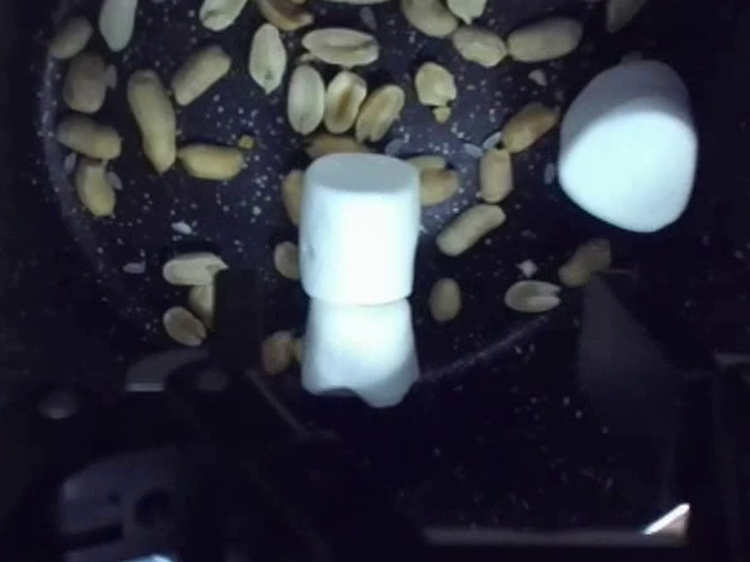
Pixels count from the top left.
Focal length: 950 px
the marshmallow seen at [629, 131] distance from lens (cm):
19
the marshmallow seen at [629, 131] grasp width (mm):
26
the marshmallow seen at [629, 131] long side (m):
0.04
